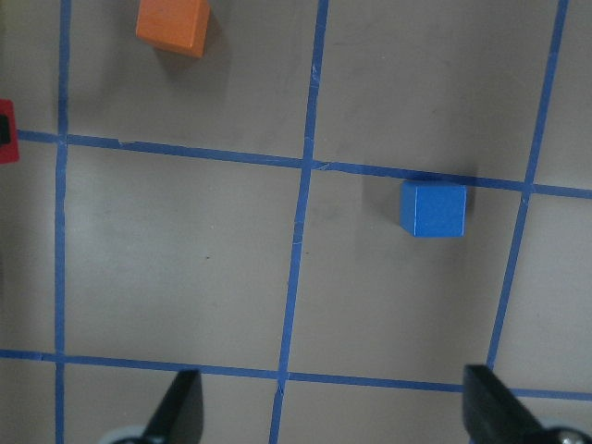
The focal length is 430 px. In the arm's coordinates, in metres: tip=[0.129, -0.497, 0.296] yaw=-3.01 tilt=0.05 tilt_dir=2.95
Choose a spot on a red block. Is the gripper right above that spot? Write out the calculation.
Red block: pixel (9, 139)
Spot straight below the gripper: (297, 241)
Error right in the image ~ -0.237 m
Error up in the image ~ 0.106 m
Image right, in the arm's axes = (cos(yaw), sin(yaw)) = (cos(-3.01), sin(-3.01)) = (-0.991, -0.131)
Image up, in the arm's axes = (-sin(yaw), cos(yaw)) = (0.131, -0.991)
Move = error right * image right + error up * image up = -0.237 * (-0.991, -0.131) + 0.106 * (0.131, -0.991) = (0.249, -0.074) m
Target = tip + move = (0.129, -0.497) + (0.249, -0.074) = (0.378, -0.571) m
Distance to move = sqrt(0.249**2 + (-0.074)**2) = 0.260 m
Lined up (within 0.02 m)? 0.260 >= 0.02, so no
